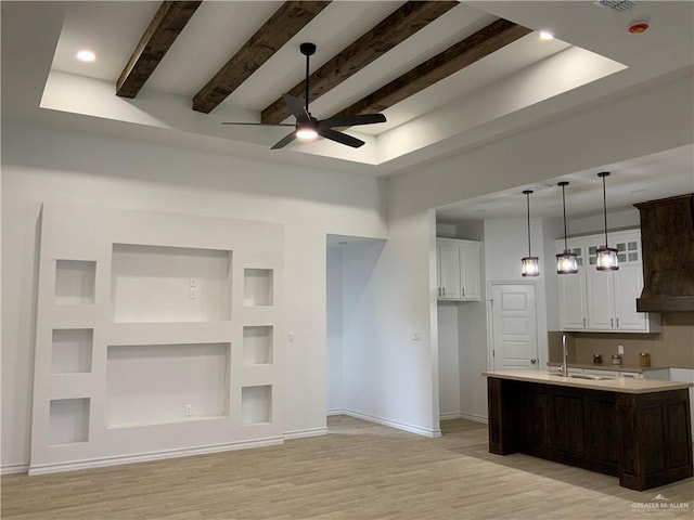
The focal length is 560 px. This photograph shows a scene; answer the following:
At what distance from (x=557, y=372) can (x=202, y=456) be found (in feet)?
13.4

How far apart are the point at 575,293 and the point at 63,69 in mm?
6929

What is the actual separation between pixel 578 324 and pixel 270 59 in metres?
5.62

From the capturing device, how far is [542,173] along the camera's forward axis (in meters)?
5.80

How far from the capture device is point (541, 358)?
318 inches

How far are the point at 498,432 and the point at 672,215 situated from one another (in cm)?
348

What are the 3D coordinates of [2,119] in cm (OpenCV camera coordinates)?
(-341, -139, 558)

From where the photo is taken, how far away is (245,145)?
6.43 m

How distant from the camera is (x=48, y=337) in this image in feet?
18.0

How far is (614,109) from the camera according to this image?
16.8ft

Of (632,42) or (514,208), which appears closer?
(632,42)

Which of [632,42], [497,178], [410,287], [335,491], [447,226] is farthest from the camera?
[447,226]

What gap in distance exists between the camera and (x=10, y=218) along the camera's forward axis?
5.55 m

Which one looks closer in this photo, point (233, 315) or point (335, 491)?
point (335, 491)

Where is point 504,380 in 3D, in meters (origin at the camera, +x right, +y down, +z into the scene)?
(1.73, 1.33, 6.19)

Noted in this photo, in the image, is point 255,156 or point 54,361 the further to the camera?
point 255,156

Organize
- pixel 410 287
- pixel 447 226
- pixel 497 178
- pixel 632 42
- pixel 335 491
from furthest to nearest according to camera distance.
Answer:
pixel 447 226 → pixel 410 287 → pixel 497 178 → pixel 335 491 → pixel 632 42

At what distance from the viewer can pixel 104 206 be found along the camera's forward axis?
601cm

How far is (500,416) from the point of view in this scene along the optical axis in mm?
6086

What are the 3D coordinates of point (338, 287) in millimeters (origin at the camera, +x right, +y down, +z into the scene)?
(-126, 430, 8766)

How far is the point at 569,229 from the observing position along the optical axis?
8.40 m

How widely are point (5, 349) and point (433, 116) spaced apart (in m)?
5.03

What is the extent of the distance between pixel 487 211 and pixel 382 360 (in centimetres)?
253
